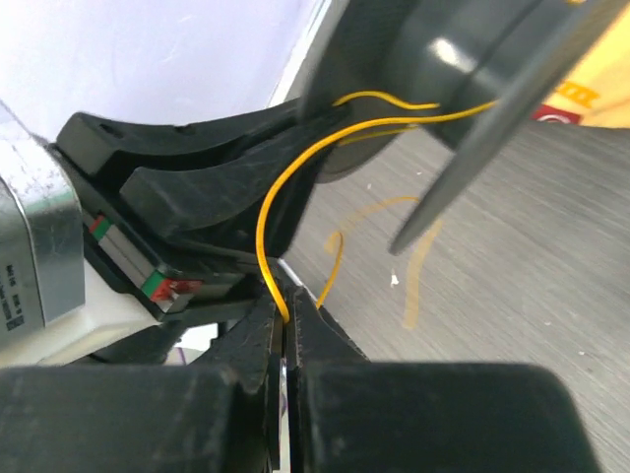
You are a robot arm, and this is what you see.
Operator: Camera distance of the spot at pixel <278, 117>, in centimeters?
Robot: Its depth is about 17.7cm.
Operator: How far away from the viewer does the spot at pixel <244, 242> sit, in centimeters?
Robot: Depth: 16.1cm.
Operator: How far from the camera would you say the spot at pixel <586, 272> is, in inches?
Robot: Maybe 15.1in.
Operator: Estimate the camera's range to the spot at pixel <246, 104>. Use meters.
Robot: 0.736m.
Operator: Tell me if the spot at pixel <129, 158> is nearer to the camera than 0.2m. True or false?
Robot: True.
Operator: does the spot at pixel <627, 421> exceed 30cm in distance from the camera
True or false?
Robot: True.
